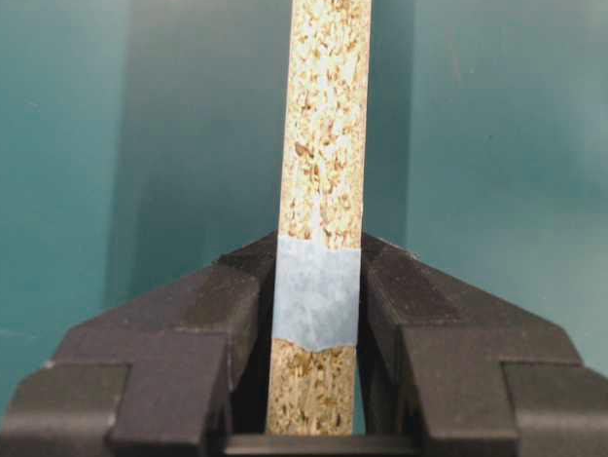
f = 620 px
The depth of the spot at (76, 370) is 3 inches.
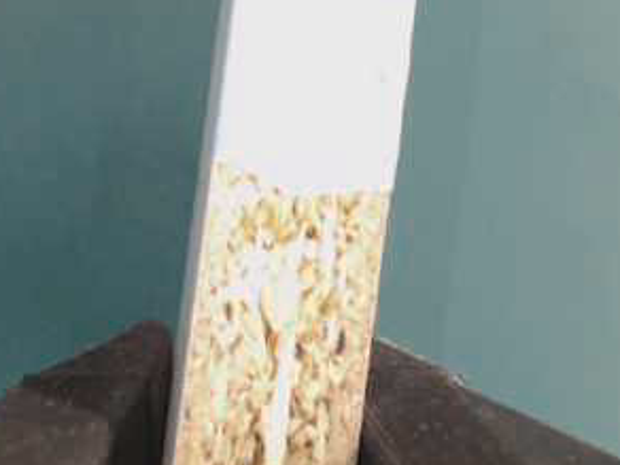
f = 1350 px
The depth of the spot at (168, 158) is 6 inches.
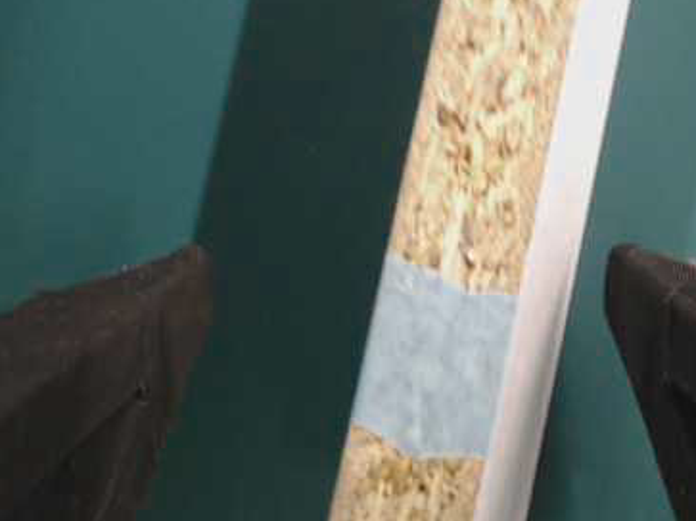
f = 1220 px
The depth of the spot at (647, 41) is 7 inches.
